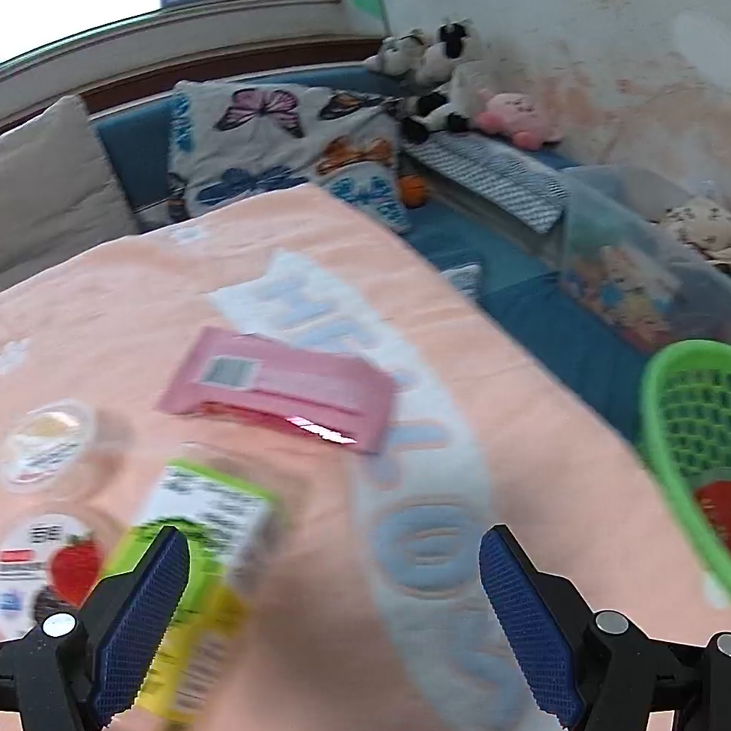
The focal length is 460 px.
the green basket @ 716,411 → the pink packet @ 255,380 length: 412 mm.
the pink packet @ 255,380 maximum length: 125 mm.
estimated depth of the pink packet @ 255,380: 247 mm.
